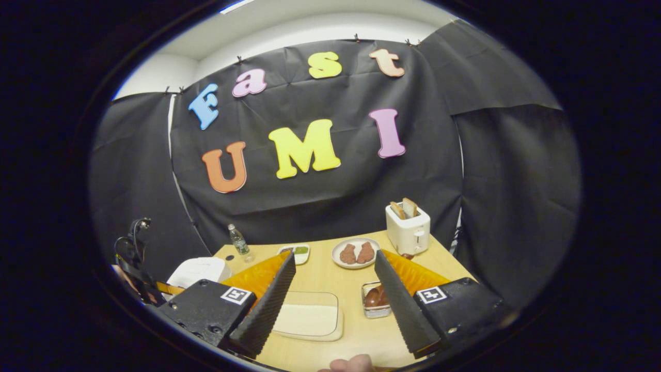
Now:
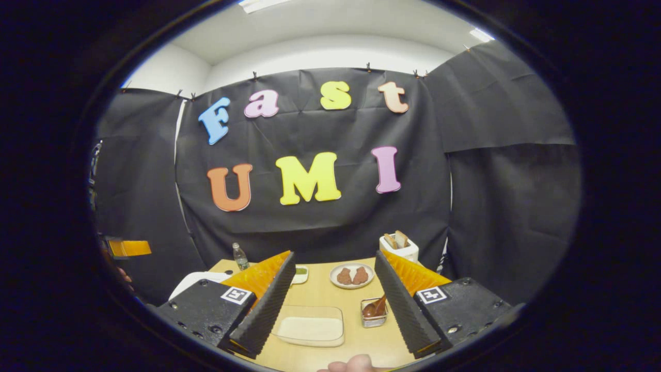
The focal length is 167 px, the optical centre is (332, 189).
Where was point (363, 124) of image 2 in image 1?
[357, 89]
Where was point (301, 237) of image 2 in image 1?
[302, 212]
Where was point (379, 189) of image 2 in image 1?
[381, 153]
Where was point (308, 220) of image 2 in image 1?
[307, 193]
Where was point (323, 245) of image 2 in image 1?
[326, 220]
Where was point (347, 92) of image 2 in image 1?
[336, 60]
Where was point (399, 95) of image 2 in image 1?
[393, 60]
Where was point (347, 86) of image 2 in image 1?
[336, 55]
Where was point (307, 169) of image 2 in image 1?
[301, 139]
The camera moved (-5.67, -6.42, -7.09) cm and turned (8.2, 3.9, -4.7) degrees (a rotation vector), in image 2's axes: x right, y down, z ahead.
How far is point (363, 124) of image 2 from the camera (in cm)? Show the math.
Match in image 1: (357, 89)
Lens distortion: too large to triangulate
Depth by eye ≈ 94.1 cm
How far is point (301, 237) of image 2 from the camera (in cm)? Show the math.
Match in image 1: (302, 212)
Lens distortion: too large to triangulate
Depth by eye ≈ 90.1 cm
